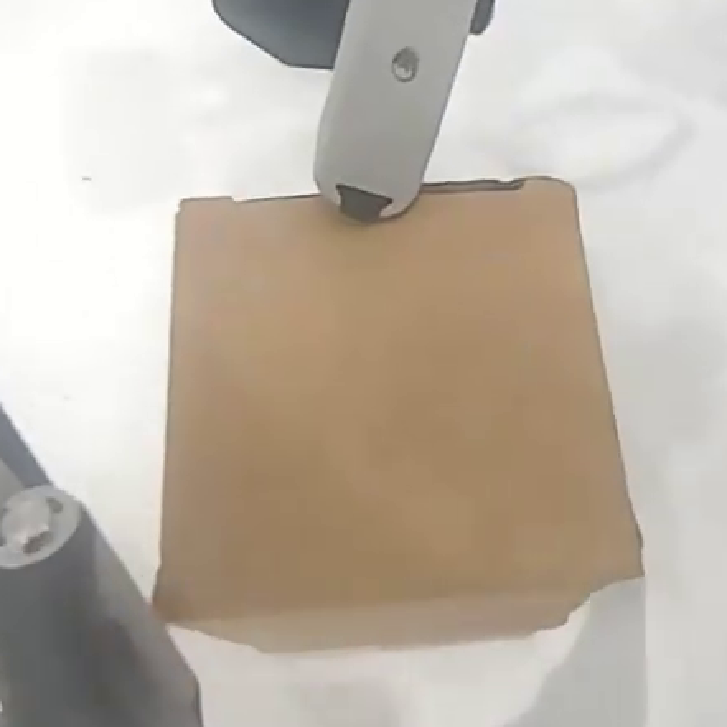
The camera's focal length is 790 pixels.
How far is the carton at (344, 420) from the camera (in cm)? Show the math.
True size ≈ 7.9 cm
Edges: (168, 432), (612, 402)
Size in pixels = √((612 - 168)² + (432 - 402)²) = 445 px
Distance from the camera = focal length · true size / size in pixels = 790 · 7.9 / 445 = 14.0 cm
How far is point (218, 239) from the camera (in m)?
0.154
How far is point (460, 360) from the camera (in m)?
0.146
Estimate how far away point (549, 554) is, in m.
0.132
